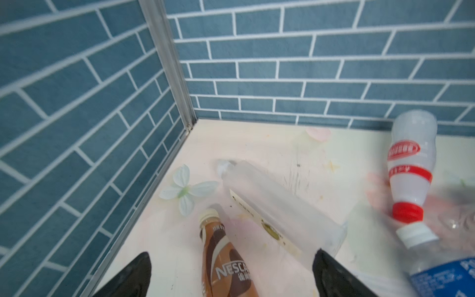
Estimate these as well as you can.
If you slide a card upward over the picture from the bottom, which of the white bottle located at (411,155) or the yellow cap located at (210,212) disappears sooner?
the yellow cap

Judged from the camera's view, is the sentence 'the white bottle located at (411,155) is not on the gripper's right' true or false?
false

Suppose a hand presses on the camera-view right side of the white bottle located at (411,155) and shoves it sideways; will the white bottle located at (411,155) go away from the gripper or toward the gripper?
toward the gripper

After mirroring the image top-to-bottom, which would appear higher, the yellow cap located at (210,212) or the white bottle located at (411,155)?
the yellow cap

